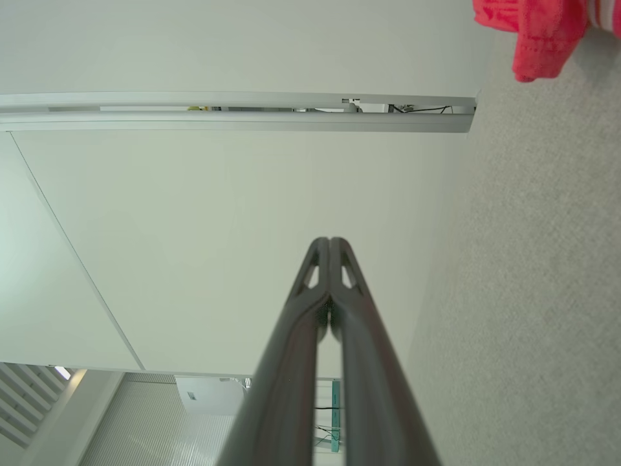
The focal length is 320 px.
As the crow flies, the garment seen at 543,32 to the point at 145,93 is 71.2 cm.
From the viewpoint of this photo, the garment seen at 543,32 is 12.7 cm away.
The range from the camera to the point at 326,165 is 70.9 cm.
Relative to the point at 323,61, the point at 99,293 is further back by 48.4 cm.
Straight-line distance, the point at 202,93 to the point at 99,293: 78.8 cm.
The z-distance from the camera to the point at 322,207 is 77.5 cm.
The estimated depth of the point at 145,93 from the camera is 65.6 cm.
